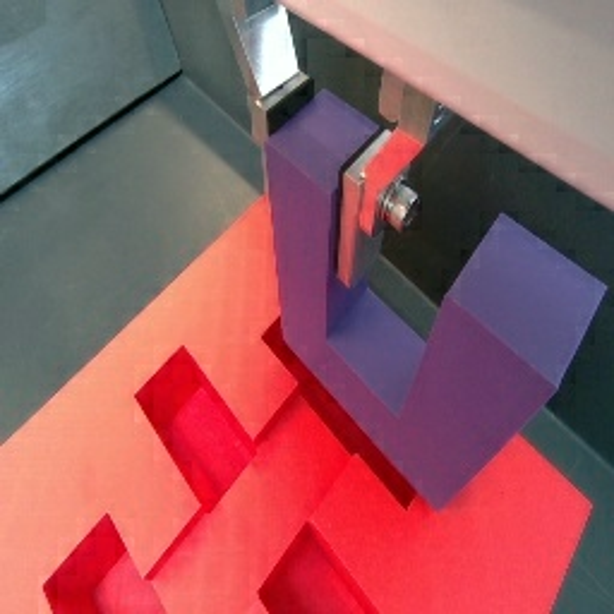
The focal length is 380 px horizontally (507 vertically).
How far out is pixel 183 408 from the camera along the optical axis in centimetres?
24.8

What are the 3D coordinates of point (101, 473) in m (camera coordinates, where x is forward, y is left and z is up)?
(0.189, 0.101, -0.064)

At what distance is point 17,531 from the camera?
178 mm

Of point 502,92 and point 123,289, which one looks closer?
point 502,92

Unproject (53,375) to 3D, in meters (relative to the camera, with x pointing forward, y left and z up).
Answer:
(0.270, 0.180, -0.038)

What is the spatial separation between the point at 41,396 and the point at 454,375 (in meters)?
0.277

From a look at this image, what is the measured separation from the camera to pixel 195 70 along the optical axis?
39.6 centimetres

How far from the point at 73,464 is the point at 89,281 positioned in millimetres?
147

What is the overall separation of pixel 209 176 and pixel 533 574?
320mm

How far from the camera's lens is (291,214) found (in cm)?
13.8

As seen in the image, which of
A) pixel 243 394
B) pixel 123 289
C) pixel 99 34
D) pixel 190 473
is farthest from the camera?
pixel 99 34

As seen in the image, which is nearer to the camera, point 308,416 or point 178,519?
point 178,519

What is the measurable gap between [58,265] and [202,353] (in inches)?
7.10

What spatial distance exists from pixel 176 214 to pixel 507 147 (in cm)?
25.8

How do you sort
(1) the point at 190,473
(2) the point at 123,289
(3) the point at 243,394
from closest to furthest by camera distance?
(3) the point at 243,394
(1) the point at 190,473
(2) the point at 123,289

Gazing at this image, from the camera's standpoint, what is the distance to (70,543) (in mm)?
176

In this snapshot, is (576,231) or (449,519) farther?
(576,231)

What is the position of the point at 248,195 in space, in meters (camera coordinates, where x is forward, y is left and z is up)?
(0.339, 0.047, 0.075)

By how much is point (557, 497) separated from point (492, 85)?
0.576 feet

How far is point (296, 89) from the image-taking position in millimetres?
130

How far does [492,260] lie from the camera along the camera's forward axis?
0.104m

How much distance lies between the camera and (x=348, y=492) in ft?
0.600

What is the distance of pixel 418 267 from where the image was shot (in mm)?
288
